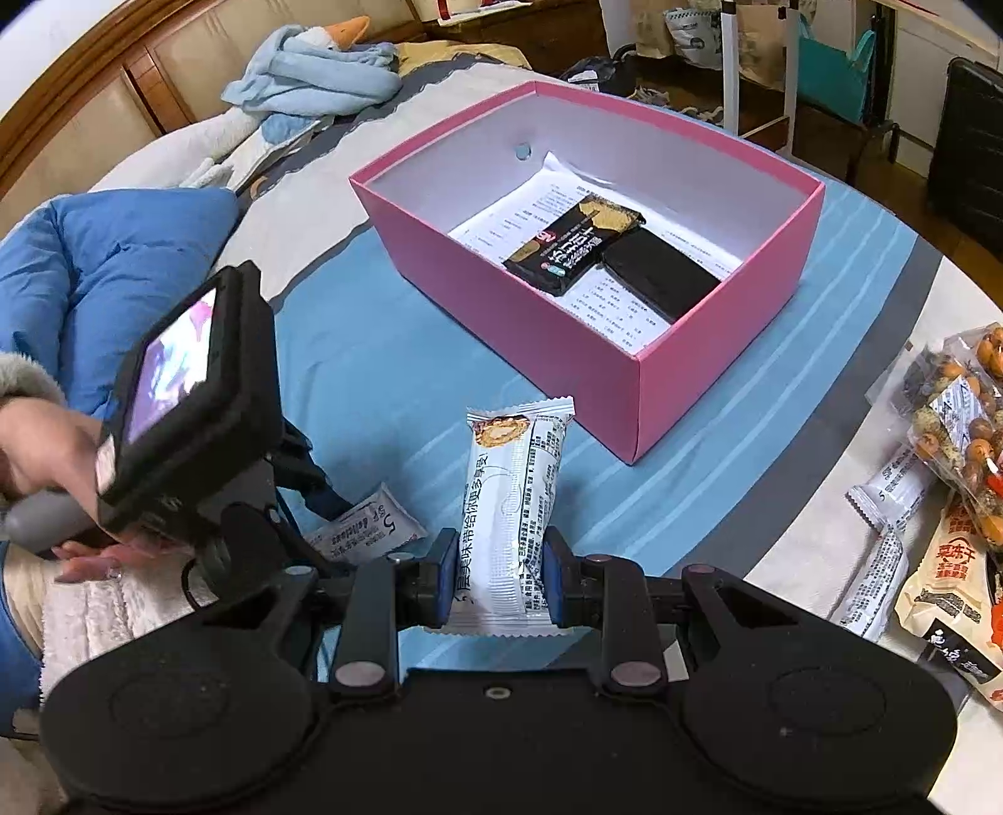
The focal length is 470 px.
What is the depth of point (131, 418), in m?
0.135
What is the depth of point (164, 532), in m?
0.144
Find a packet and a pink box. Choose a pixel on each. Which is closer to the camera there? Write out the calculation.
Packet: at (517, 445), depth ~ 14.6 cm
Pink box: at (740, 196), depth ~ 28.1 cm
Compare the depths: 14.6 < 28.1
Closer to the camera: packet
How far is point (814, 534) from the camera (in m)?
0.222
